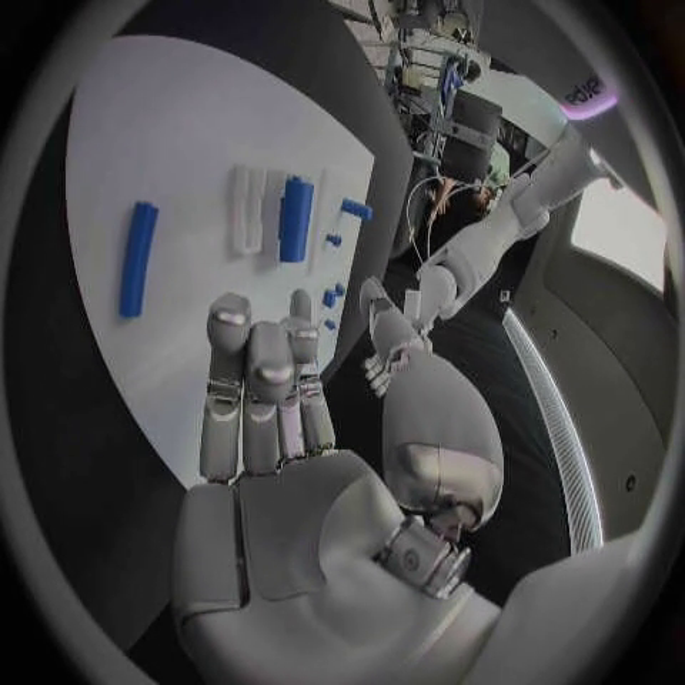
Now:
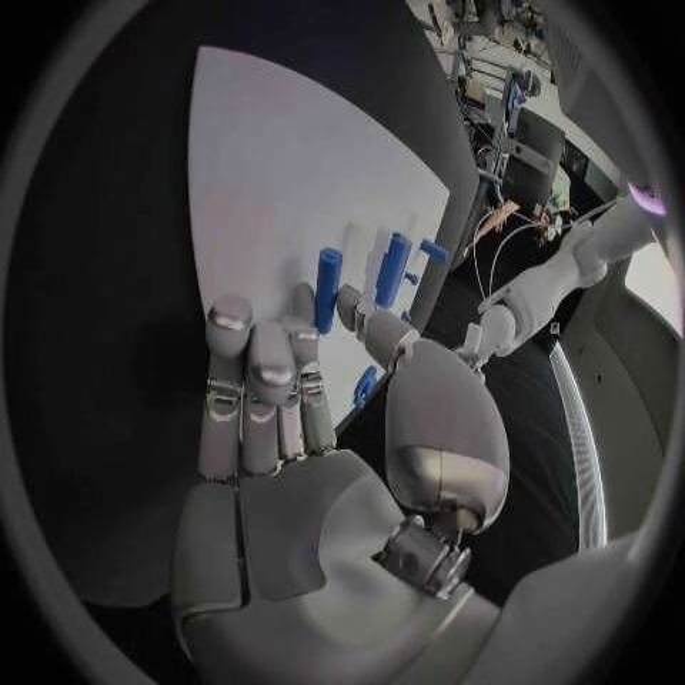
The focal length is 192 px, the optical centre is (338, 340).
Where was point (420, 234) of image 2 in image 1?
[339, 194]
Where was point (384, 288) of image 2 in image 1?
[289, 240]
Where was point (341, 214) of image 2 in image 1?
[224, 158]
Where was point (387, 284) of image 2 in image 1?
[292, 235]
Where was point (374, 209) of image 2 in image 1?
[268, 155]
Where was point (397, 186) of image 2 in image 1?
[297, 134]
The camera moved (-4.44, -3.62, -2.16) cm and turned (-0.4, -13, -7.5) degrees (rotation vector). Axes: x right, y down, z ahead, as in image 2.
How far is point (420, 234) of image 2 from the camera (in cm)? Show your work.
In image 1: (339, 194)
Lens distortion: too large to triangulate
Depth by eye ≈ 25.6 cm
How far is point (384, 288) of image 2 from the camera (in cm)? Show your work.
In image 1: (289, 240)
Lens distortion: too large to triangulate
Depth by eye ≈ 18.2 cm
